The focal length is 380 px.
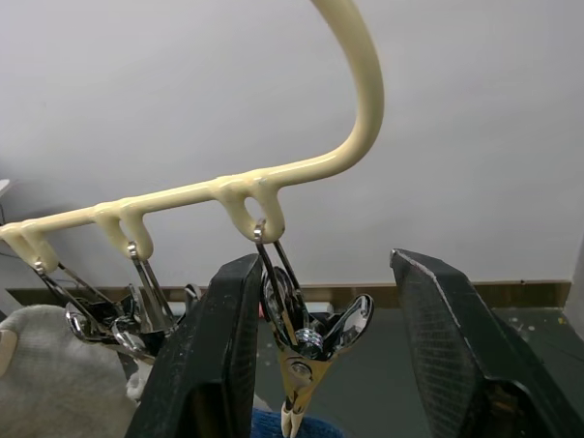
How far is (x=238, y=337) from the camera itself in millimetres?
68

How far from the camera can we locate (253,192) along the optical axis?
114 mm

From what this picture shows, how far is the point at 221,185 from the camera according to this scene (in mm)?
115

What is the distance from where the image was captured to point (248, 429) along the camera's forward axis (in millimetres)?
74

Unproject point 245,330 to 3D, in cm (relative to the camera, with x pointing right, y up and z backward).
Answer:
(-0.9, -2.2, -7.4)

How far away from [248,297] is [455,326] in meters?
0.04

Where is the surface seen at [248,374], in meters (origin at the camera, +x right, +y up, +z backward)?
(-0.009, -0.031, -0.075)

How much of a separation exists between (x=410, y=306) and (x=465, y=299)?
0.076 feet

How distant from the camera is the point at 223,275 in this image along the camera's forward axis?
0.09m

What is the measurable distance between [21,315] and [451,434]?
0.626 feet

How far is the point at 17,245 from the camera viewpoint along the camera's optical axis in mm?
147

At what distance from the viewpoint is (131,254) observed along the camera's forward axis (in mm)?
135

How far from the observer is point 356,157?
0.10 metres

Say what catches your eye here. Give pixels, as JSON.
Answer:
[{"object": "end clip", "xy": [299, 349]}]
